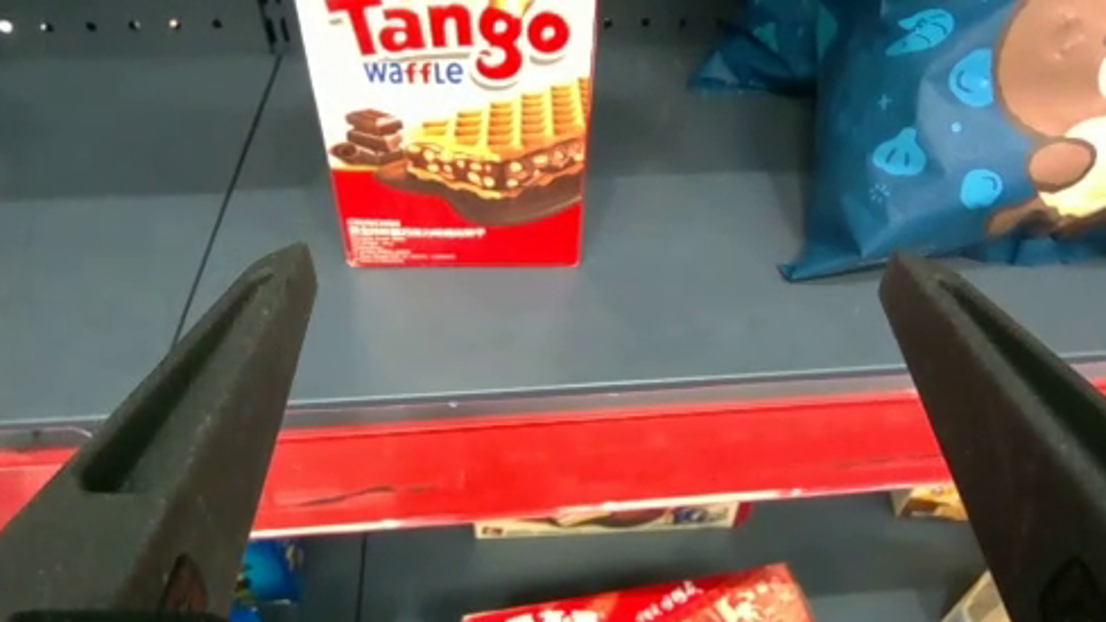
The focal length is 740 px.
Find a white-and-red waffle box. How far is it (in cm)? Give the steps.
Location: (442, 80)
Opposite edges: (310, 76), (591, 76)
Size in the image = 591 - 310 = 281 px
Actual size: about 9.7 cm
Distance from the camera = focal length * actual size / size in the image = 740 * 9.7 / 281 = 25.5 cm
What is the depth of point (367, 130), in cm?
26.8
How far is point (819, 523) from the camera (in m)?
0.714
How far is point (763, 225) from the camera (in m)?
0.344
